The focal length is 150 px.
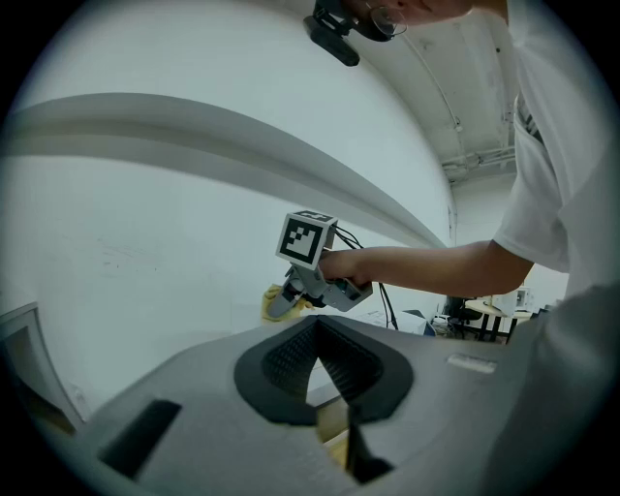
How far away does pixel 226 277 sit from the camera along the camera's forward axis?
434mm

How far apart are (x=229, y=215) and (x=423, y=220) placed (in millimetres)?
1313

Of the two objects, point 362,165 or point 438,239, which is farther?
point 438,239

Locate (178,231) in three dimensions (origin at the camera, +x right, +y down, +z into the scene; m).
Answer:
(-0.410, -0.049, 0.359)

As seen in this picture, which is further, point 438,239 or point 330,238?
point 438,239

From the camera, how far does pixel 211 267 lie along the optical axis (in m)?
0.412

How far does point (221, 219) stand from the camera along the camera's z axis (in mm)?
430

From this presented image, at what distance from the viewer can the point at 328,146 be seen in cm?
47.8

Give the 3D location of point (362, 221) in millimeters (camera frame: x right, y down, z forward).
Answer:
(287, -144, 791)

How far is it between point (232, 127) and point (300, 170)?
0.305 meters

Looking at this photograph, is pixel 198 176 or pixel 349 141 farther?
pixel 349 141

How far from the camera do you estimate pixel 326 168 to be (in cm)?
54.2

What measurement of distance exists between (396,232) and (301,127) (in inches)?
36.88

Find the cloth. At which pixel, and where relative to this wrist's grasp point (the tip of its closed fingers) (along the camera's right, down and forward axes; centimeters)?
(266, 310), offset (-8.8, 6.1, 13.4)

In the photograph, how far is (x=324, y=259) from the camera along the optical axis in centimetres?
22.1

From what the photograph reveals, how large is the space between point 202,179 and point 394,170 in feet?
3.190

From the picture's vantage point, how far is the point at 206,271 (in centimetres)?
40.3

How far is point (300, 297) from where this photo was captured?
0.754ft
